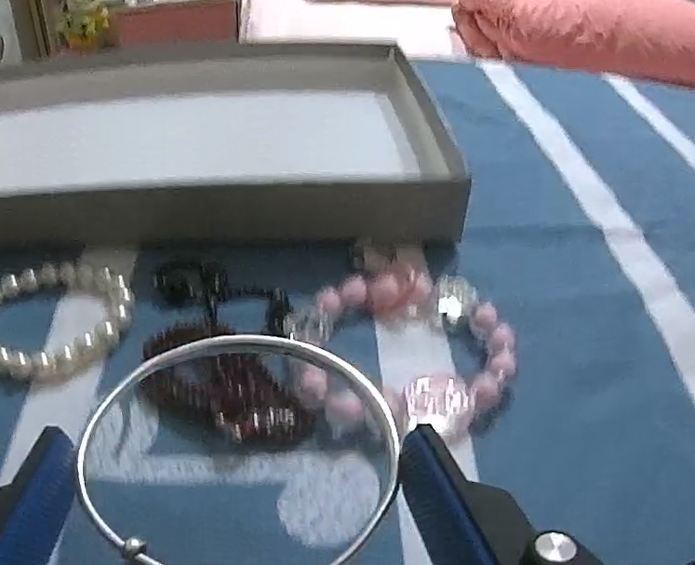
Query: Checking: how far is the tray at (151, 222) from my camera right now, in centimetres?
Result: 24.3 centimetres from the camera.
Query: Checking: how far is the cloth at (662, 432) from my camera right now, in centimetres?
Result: 19.0 centimetres from the camera.
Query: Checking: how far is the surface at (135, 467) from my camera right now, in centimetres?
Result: 16.9 centimetres from the camera.
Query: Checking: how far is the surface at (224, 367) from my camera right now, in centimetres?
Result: 19.6 centimetres from the camera.
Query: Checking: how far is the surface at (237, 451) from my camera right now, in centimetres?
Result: 17.7 centimetres from the camera.
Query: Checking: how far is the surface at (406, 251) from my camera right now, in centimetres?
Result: 26.1 centimetres from the camera.
